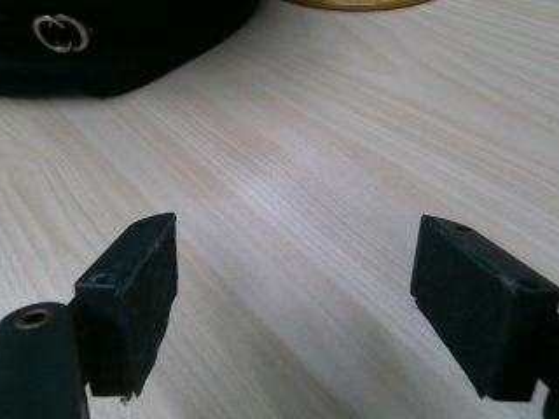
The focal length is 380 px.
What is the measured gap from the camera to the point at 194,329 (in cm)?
12.7

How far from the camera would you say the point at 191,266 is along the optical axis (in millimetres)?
140

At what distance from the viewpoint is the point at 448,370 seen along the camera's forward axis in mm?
117

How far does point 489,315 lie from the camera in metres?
0.072

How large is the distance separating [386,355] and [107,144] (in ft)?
0.492

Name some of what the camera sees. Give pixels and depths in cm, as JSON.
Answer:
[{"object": "small metal emblem", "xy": [62, 32], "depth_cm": 16.9}]

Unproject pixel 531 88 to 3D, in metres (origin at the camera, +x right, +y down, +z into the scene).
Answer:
(0.115, -0.056, 0.180)

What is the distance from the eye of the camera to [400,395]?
11.4cm

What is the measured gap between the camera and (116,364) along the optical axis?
2.59 inches

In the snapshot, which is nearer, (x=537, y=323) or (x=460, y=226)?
(x=537, y=323)

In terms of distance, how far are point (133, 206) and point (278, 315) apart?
7.6 cm

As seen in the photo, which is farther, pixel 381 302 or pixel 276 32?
pixel 276 32

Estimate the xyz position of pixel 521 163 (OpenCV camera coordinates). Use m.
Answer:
(0.097, -0.019, 0.157)

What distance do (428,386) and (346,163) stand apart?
0.088 metres

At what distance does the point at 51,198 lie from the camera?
0.161m

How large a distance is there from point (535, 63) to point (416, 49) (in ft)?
0.180

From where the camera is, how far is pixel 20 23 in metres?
0.165

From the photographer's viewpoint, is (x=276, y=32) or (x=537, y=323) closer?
(x=537, y=323)
